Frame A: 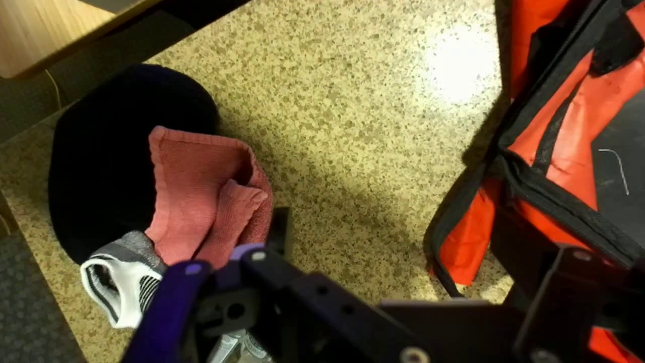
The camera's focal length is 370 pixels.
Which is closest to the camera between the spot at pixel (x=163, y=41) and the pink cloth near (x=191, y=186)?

the pink cloth near (x=191, y=186)

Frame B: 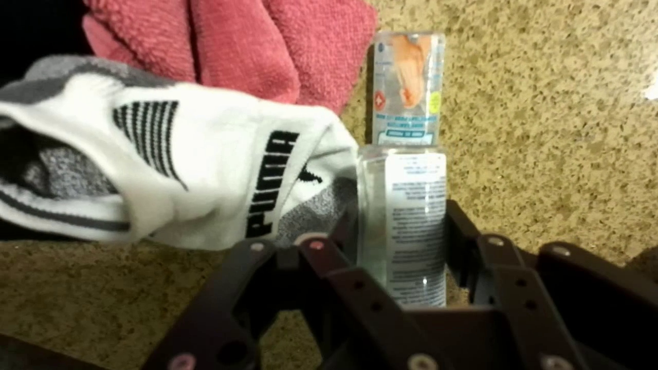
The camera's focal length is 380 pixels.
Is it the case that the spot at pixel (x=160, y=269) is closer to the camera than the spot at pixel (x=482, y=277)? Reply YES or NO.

NO

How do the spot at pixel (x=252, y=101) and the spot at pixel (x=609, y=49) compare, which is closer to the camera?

the spot at pixel (x=252, y=101)

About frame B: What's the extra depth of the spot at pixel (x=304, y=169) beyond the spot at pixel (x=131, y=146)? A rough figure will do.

9 centimeters

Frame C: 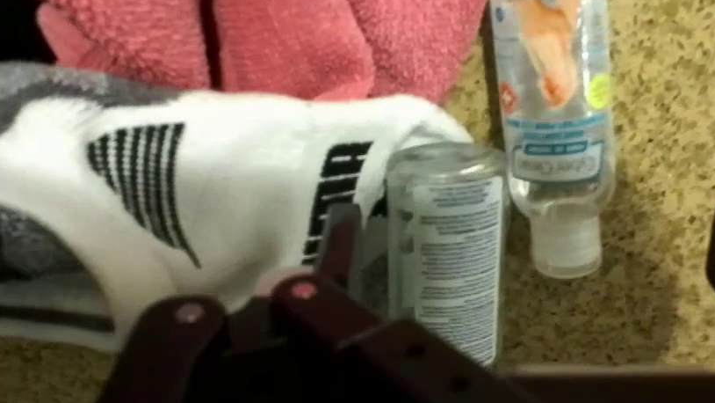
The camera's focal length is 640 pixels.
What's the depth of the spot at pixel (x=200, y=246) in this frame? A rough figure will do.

15 centimeters

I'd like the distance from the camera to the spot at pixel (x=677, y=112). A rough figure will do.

22 centimeters

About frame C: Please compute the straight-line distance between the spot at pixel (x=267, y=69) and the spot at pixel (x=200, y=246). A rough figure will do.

5 centimeters

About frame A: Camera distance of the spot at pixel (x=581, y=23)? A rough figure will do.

24 centimeters

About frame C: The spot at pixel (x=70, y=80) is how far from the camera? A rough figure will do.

14 centimeters

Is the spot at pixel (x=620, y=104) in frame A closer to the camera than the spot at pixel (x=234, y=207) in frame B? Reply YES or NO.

NO

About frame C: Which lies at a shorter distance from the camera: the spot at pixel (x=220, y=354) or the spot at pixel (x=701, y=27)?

the spot at pixel (x=220, y=354)

